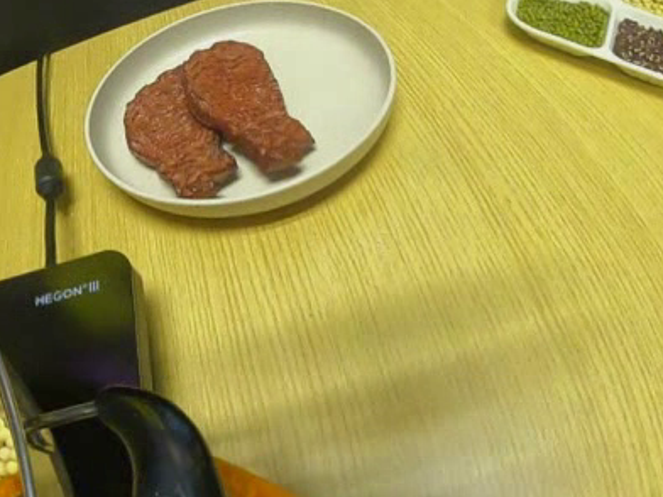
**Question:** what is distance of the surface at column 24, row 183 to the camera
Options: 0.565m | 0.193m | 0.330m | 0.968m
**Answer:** 0.330m

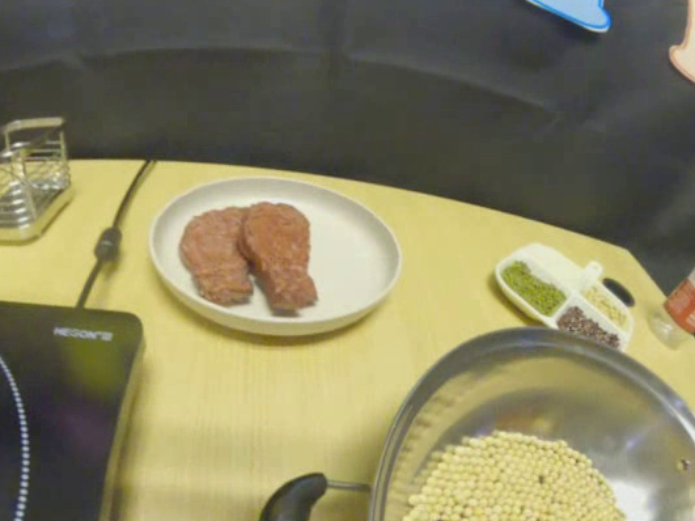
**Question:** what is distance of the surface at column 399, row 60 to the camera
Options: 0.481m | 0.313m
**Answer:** 0.481m

